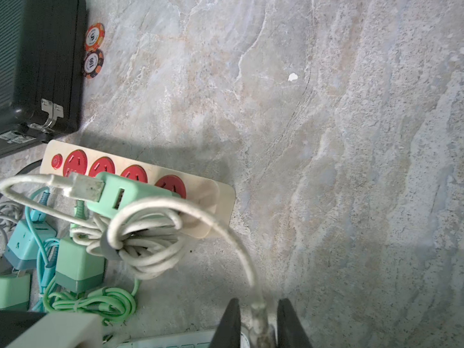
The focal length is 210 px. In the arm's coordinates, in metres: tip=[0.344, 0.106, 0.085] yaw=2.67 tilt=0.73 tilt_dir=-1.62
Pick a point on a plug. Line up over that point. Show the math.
Plug: pixel (262, 343)
Going straight down, the gripper lands at: (256, 311)
Error right in the image ~ 0.008 m
Error up in the image ~ -0.005 m
Image right, in the arm's axes = (cos(yaw), sin(yaw)) = (cos(2.67), sin(2.67)) = (-0.891, 0.454)
Image up, in the arm's axes = (-sin(yaw), cos(yaw)) = (-0.454, -0.891)
Move = error right * image right + error up * image up = 0.008 * (-0.891, 0.454) + (-0.005) * (-0.454, -0.891) = (-0.005, 0.008) m
New position = tip + move = (0.344, 0.106) + (-0.005, 0.008) = (0.339, 0.114) m
Length of the move = sqrt((-0.005)**2 + 0.008**2) = 0.009 m
Already lined up (within 0.02 m)? 0.009 < 0.02, so yes
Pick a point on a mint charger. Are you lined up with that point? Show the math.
Mint charger: pixel (123, 195)
Going straight down, the gripper lands at: (256, 311)
Error right in the image ~ -0.094 m
Error up in the image ~ 0.053 m
Image right, in the arm's axes = (cos(yaw), sin(yaw)) = (cos(2.67), sin(2.67)) = (-0.891, 0.454)
Image up, in the arm's axes = (-sin(yaw), cos(yaw)) = (-0.454, -0.891)
Move = error right * image right + error up * image up = -0.094 * (-0.891, 0.454) + 0.053 * (-0.454, -0.891) = (0.060, -0.090) m
New position = tip + move = (0.344, 0.106) + (0.060, -0.090) = (0.404, 0.016) m
Length of the move = sqrt(0.060**2 + (-0.090)**2) = 0.108 m
Lined up (within 0.02 m)? 0.108 >= 0.02, so no
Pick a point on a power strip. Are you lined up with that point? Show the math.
Power strip: pixel (216, 197)
Going straight down, the gripper lands at: (256, 311)
Error right in the image ~ -0.054 m
Error up in the image ~ 0.058 m
Image right, in the arm's axes = (cos(yaw), sin(yaw)) = (cos(2.67), sin(2.67)) = (-0.891, 0.454)
Image up, in the arm's axes = (-sin(yaw), cos(yaw)) = (-0.454, -0.891)
Move = error right * image right + error up * image up = -0.054 * (-0.891, 0.454) + 0.058 * (-0.454, -0.891) = (0.022, -0.076) m
New position = tip + move = (0.344, 0.106) + (0.022, -0.076) = (0.366, 0.030) m
Length of the move = sqrt(0.022**2 + (-0.076)**2) = 0.079 m
Lined up (within 0.02 m)? 0.079 >= 0.02, so no
